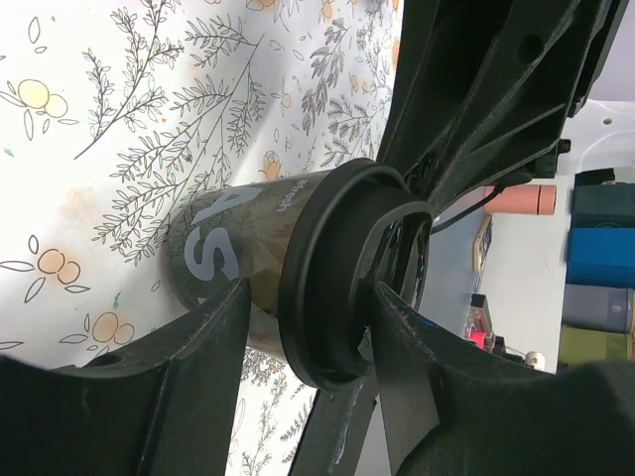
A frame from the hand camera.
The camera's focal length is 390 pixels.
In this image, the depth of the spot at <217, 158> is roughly 211mm.
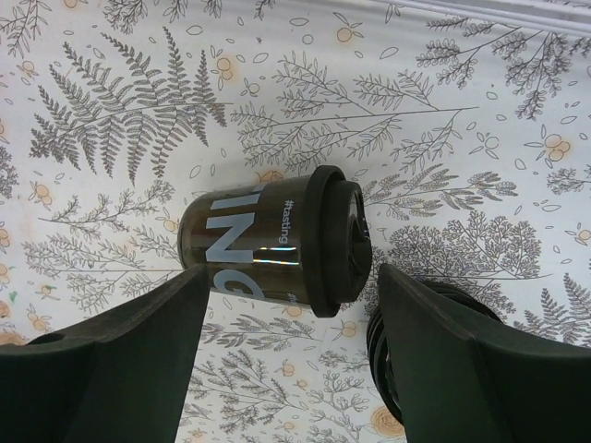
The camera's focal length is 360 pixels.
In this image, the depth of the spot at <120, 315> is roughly 90mm.
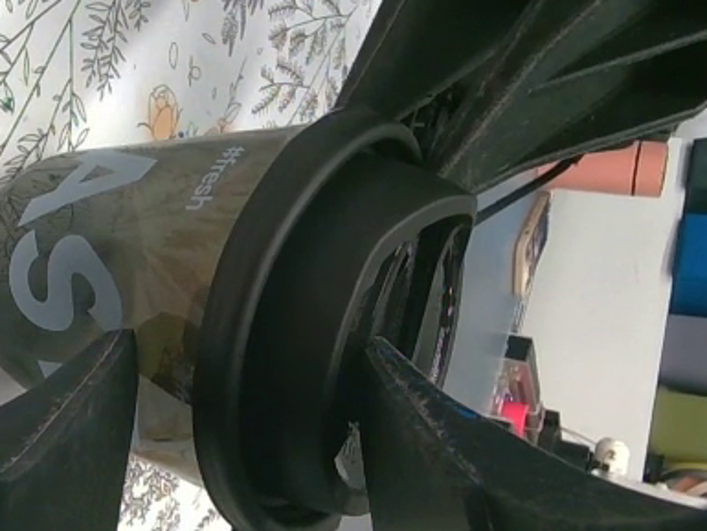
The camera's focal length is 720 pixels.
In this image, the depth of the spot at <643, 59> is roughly 189mm.
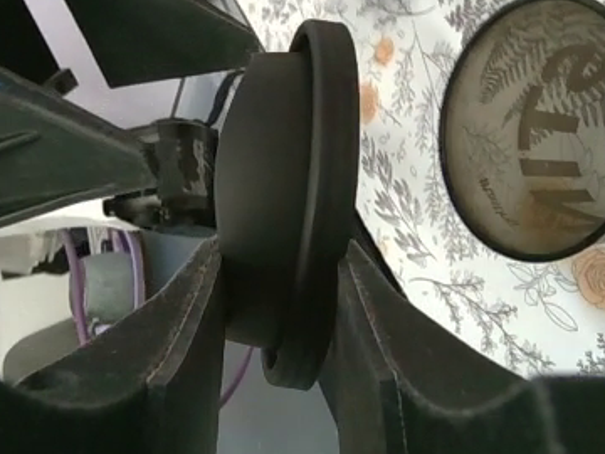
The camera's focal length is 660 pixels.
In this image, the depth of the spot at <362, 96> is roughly 468mm.
